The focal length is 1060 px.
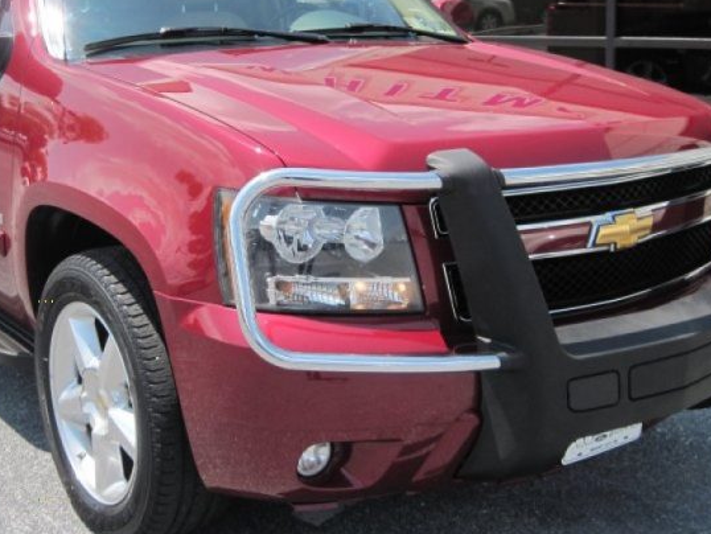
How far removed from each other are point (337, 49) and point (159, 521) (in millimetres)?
1611

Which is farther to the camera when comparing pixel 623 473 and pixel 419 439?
pixel 623 473

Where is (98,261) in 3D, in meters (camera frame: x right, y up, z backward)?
(-0.70, 0.02, -2.85)

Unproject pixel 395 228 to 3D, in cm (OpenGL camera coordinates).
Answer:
(9, 9, -243)

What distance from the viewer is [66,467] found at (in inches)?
124

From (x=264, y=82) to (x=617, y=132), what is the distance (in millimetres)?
947

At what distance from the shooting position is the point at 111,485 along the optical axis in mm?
2974

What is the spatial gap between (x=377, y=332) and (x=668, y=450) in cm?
171

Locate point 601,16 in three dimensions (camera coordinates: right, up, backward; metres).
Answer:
(2.46, 2.50, -10.63)

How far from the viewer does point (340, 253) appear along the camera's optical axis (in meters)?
2.41

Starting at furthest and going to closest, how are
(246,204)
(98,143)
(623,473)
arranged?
1. (623,473)
2. (98,143)
3. (246,204)

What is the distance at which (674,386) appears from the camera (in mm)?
2641

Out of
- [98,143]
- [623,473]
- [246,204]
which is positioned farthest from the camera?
[623,473]

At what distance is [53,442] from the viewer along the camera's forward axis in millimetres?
3226

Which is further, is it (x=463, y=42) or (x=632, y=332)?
(x=463, y=42)

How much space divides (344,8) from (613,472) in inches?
75.0

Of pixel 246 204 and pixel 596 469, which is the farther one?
pixel 596 469

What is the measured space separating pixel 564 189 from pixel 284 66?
1.01 meters

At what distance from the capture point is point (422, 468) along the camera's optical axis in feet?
8.28

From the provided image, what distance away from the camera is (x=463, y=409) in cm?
243

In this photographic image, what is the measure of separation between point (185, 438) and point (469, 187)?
968 mm

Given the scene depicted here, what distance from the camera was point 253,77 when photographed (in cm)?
296

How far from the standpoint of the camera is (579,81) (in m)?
3.25
